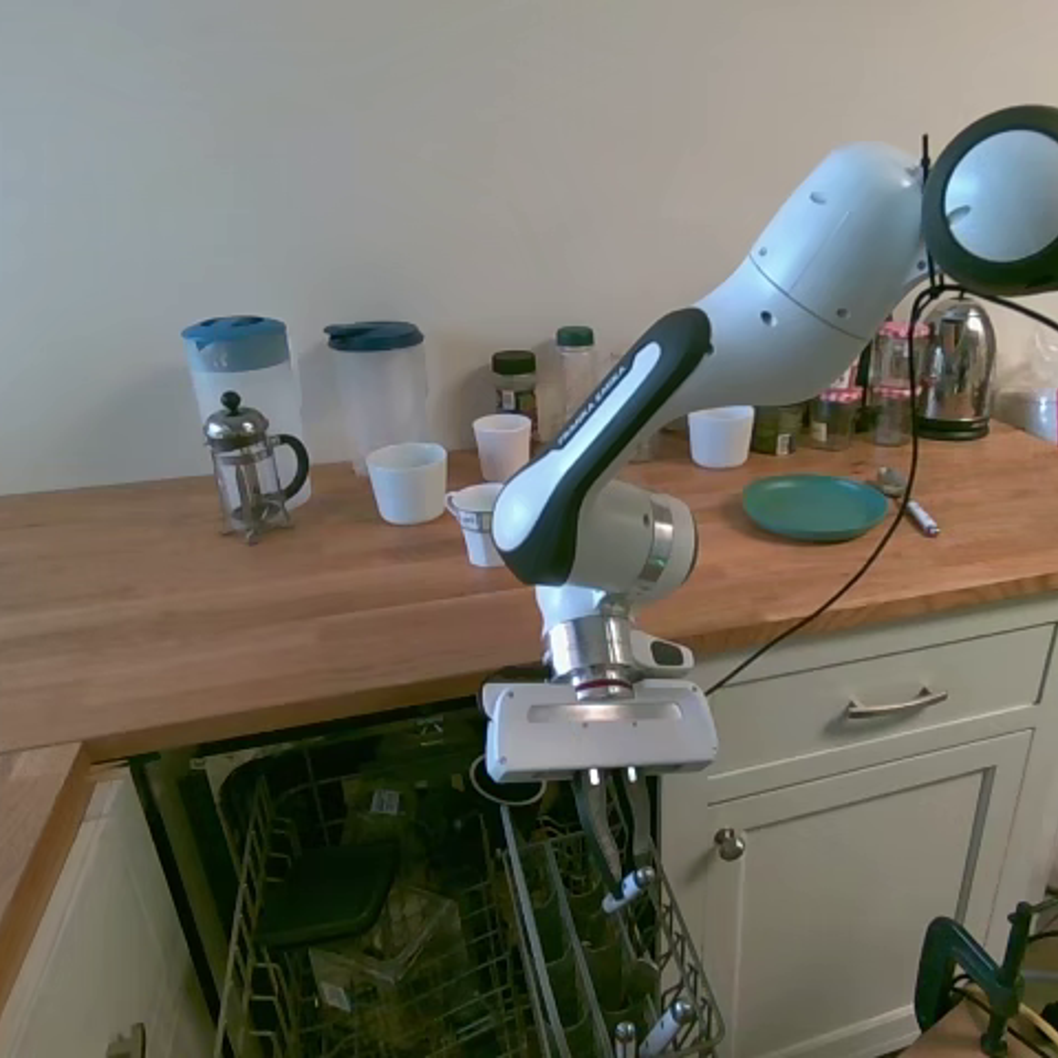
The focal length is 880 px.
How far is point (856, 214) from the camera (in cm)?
58.0
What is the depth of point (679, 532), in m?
0.738
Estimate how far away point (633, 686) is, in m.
0.779
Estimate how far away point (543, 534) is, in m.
0.668
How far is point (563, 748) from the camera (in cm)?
71.5
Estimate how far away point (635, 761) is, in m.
0.736
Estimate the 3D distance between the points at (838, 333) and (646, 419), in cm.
14.7
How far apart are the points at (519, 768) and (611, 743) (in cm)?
8.1
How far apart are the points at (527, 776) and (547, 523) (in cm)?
21.3
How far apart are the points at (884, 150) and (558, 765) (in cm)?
51.3
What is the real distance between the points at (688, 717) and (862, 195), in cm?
44.2
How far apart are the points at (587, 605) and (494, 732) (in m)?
0.135
